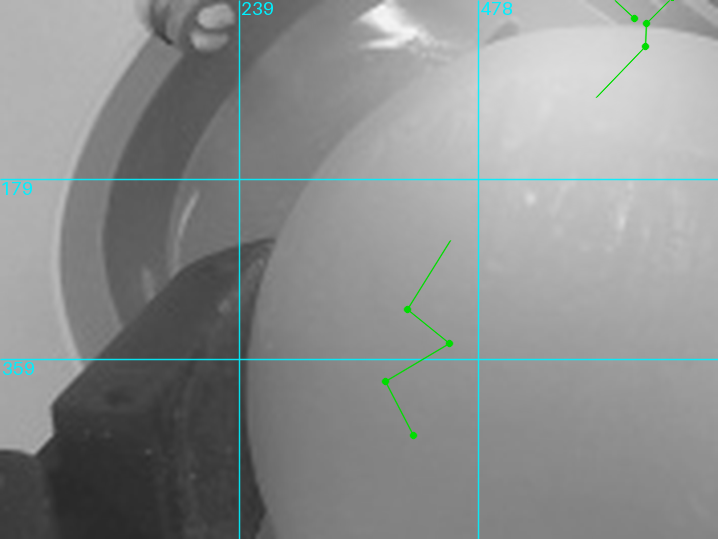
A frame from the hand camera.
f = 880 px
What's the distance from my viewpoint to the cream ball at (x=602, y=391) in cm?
I'd estimate 6.9 centimeters.
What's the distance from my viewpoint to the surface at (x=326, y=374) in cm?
Estimated at 7.9 centimeters.
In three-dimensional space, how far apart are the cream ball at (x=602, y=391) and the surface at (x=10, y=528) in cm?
I get 4.4 centimeters.
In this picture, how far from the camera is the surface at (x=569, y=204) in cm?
That's 7.1 centimeters.
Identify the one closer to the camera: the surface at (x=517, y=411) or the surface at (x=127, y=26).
The surface at (x=517, y=411), by the look of it.
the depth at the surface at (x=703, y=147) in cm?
It's 7.0 centimeters away.
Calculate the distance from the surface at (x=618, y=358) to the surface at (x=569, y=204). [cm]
Straight line: 1.3 centimeters.
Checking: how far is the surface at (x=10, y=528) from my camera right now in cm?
Close to 6.6 centimeters.
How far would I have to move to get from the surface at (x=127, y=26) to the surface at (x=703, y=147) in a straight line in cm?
~12.7 centimeters
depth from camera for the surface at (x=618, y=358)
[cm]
I'd say 6.8 centimeters.
